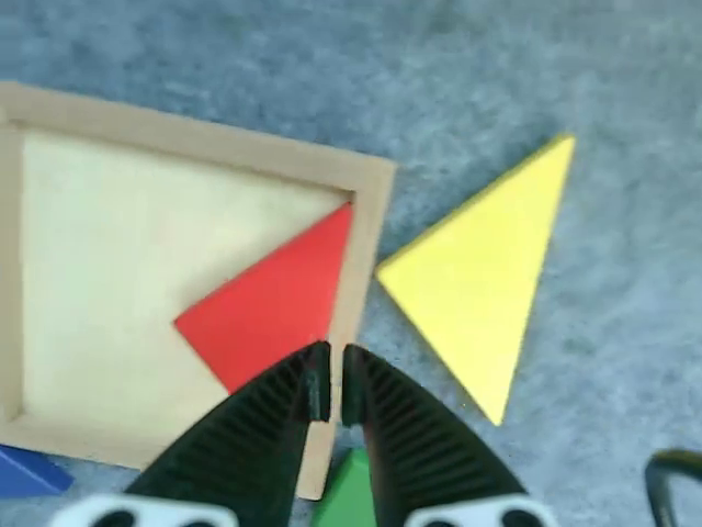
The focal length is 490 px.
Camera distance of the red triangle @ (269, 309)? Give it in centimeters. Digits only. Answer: 15.2
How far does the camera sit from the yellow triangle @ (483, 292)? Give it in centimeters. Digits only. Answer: 15.0
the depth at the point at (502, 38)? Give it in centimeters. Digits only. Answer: 13.7
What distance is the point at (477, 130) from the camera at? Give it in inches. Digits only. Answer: 5.7
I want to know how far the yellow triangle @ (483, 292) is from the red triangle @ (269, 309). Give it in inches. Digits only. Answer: 2.6
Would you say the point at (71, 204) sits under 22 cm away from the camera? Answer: yes
